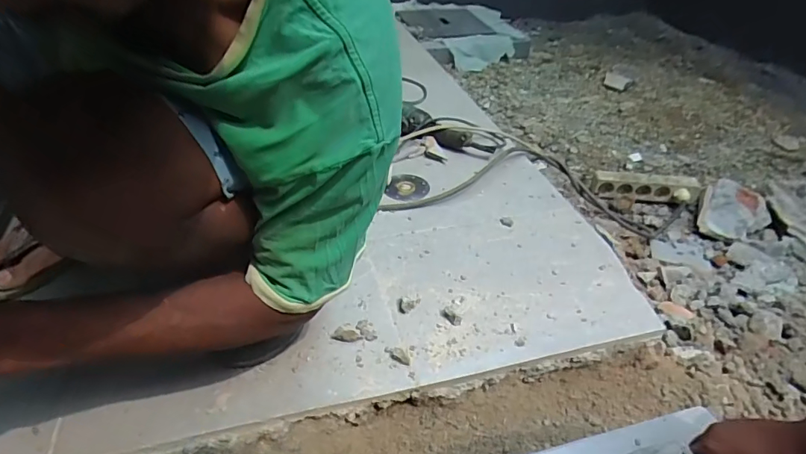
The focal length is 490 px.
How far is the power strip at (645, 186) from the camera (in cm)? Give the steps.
Opposite edges: (591, 182), (700, 191)
True size ≈ 27.3 cm
Size in pixels = √((700 − 591)² + (191 − 182)²) = 109 px
Depth = focal length × true size ÷ size in pixels = 490 × 27.3 ÷ 109 = 122.7 cm
